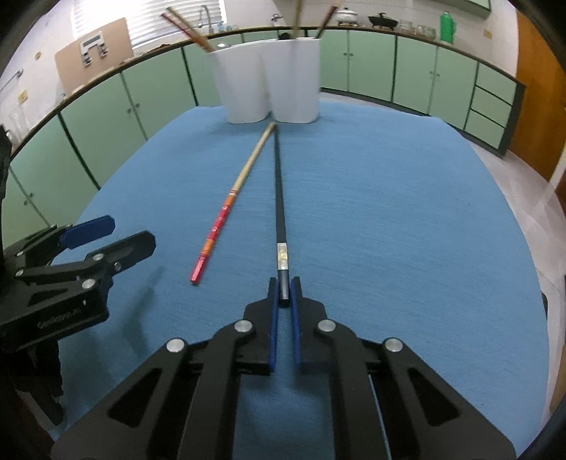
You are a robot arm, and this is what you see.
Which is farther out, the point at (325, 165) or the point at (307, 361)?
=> point at (325, 165)
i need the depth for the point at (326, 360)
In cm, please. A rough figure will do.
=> 6
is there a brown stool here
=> No
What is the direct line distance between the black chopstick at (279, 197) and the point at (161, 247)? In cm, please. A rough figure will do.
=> 11
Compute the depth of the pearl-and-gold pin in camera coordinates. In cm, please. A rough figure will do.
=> No pearl-and-gold pin in view
